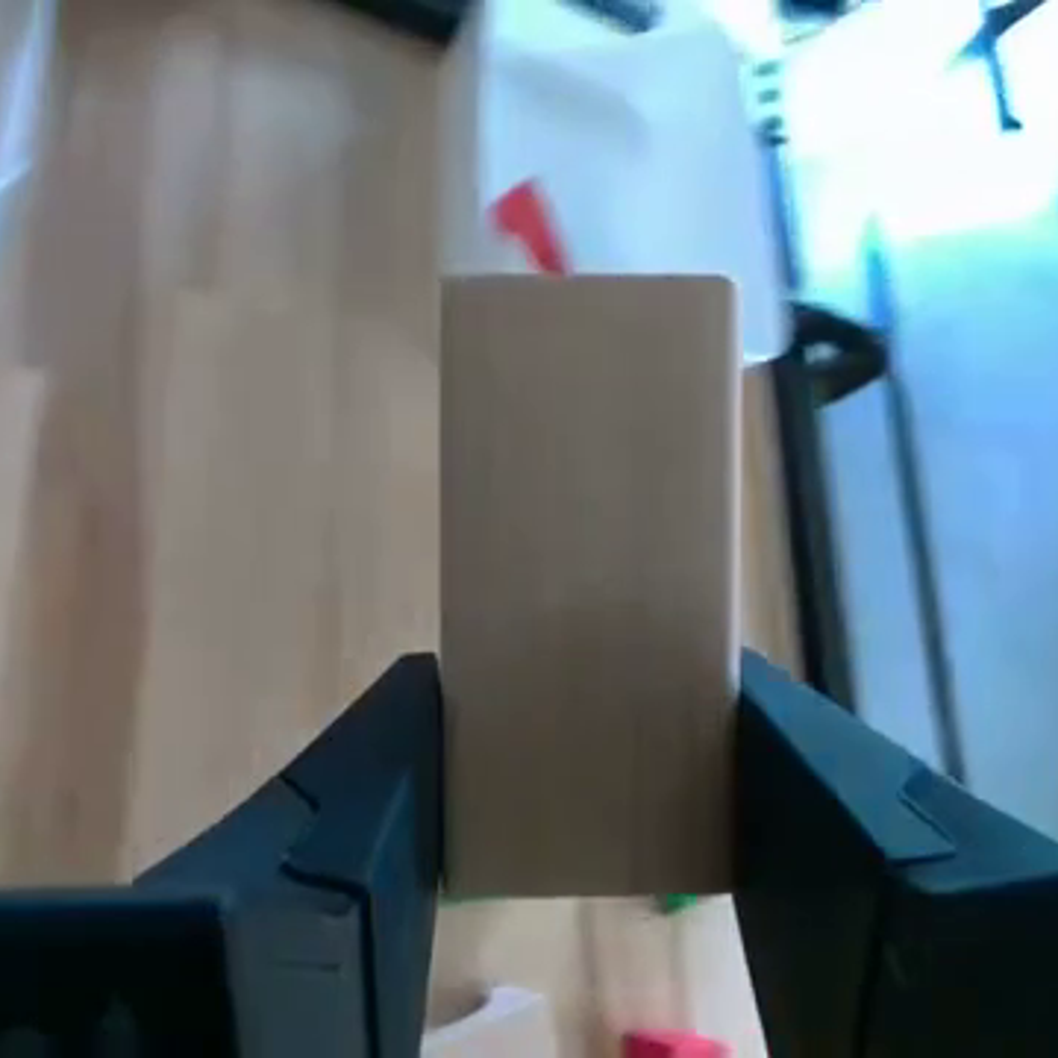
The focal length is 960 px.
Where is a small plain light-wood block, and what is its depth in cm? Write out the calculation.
Pixel: (589, 362)
Opposite edges: (590, 277), (590, 891)
Size in pixels = 891 - 277 = 614 px
True size: about 5.9 cm
Depth = focal length * true size / size in pixels = 960 * 5.9 / 614 = 9.2 cm
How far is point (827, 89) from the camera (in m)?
2.314
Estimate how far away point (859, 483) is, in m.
1.951
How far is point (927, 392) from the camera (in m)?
2.173
